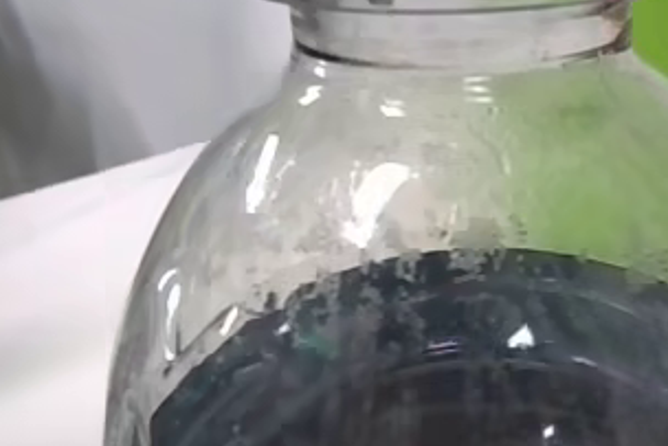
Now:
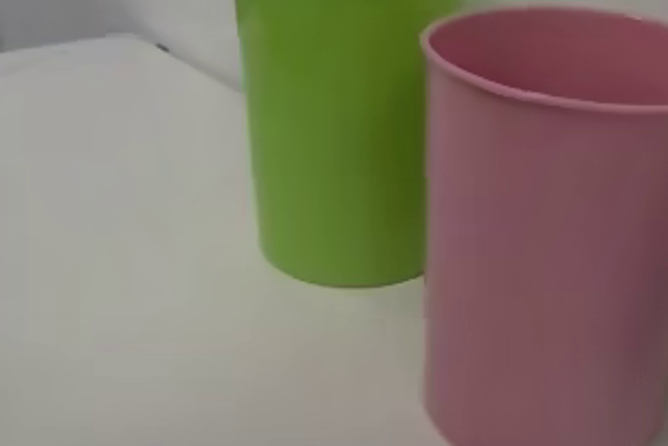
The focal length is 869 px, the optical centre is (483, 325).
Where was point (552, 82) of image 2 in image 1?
out of view
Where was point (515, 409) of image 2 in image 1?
out of view
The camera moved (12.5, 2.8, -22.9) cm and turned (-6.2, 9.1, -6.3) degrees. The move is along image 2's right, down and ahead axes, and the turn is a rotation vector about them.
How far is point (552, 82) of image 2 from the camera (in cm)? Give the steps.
In image 1: out of view, so can't triangulate
Depth ≈ 51.3 cm
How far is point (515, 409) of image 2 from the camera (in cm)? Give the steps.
In image 1: out of view, so can't triangulate
Depth ≈ 46.9 cm
